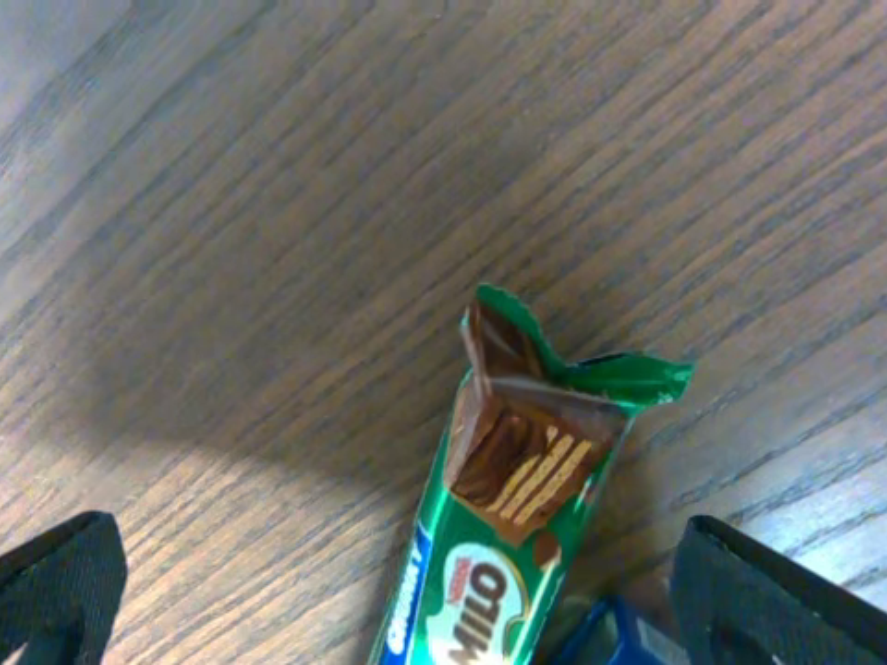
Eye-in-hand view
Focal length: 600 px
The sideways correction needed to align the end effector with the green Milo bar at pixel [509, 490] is 20 mm to the right.
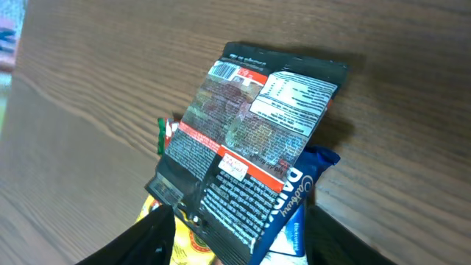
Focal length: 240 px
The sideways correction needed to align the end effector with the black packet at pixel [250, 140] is 10 mm to the right.
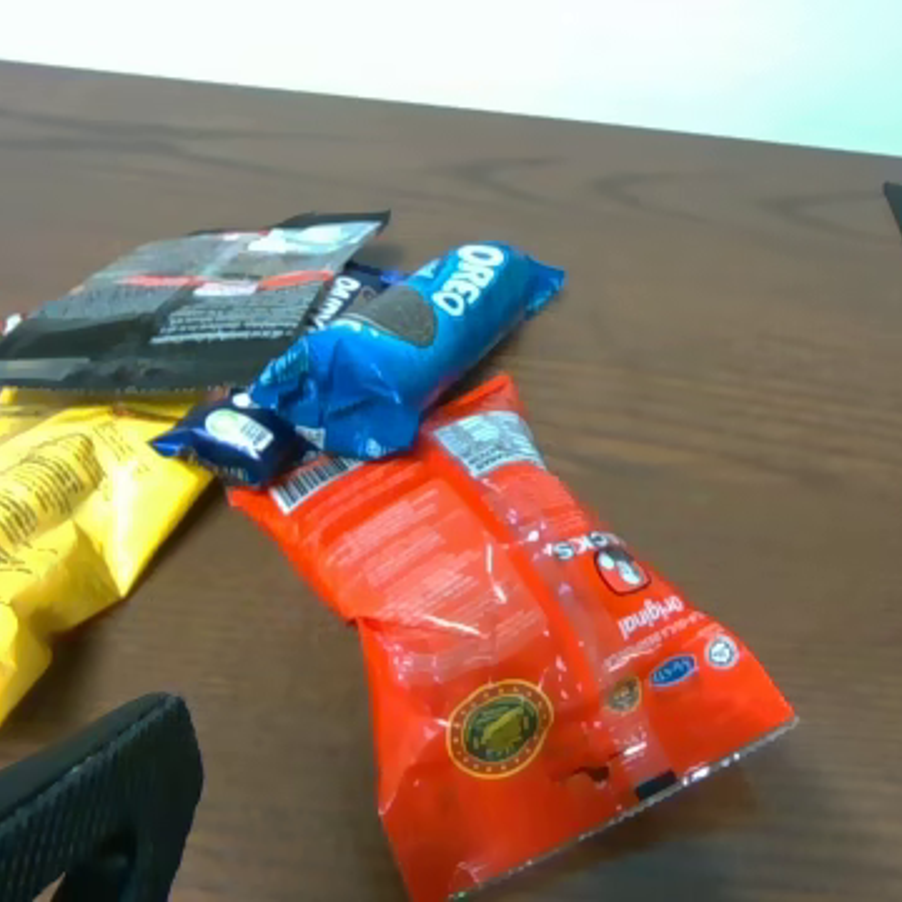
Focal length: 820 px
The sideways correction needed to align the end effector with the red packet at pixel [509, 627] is 14 mm to the left.
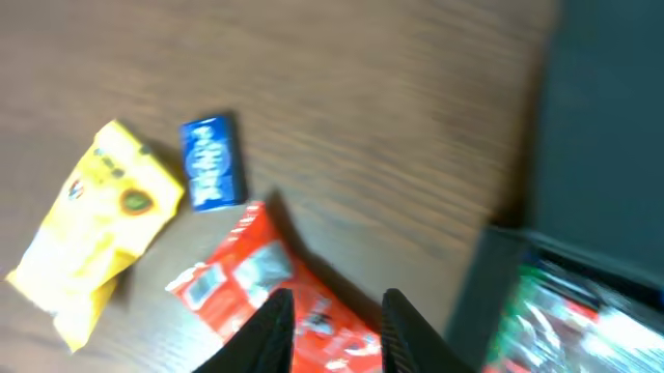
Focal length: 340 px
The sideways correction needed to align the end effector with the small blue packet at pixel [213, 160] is 102 mm to the left.
